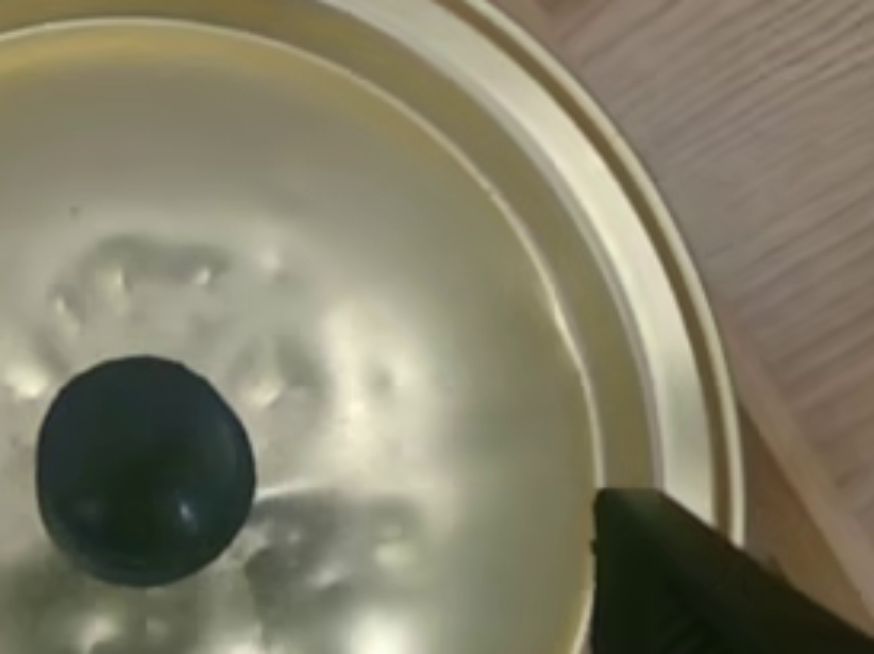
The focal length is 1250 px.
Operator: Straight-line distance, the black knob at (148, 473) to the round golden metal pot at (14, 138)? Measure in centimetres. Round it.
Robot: 6 centimetres
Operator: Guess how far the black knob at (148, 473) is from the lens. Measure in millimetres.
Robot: 140 millimetres
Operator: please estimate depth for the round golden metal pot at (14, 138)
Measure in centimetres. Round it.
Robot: 18 centimetres
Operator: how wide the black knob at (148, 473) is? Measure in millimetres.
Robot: 25 millimetres
